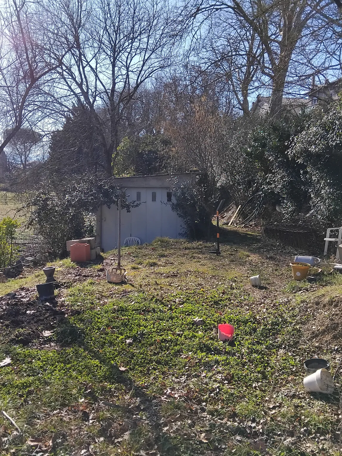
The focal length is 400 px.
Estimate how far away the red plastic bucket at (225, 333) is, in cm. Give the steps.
Edge pixels: (226, 323), (226, 340)
Physical size ≈ 20.0 cm
Apparent size = 340 − 323 = 17 px
Depth = focal length × physical size ÷ apparent size = 400 × 20.0 ÷ 17 = 470.6 cm
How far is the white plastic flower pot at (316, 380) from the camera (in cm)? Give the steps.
Edge pixels: (303, 381), (333, 381)
Physical size ≈ 27.2 cm
Apparent size = 333 − 303 = 30 px
Depth = focal length × physical size ÷ apparent size = 400 × 27.2 ÷ 30 = 362.7 cm
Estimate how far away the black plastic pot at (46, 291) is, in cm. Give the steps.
Edge pixels: (36, 287), (54, 287)
Physical size ≈ 28.2 cm
Apparent size = 54 − 36 = 18 px
Depth = focal length × physical size ÷ apparent size = 400 × 28.2 ÷ 18 = 626.7 cm
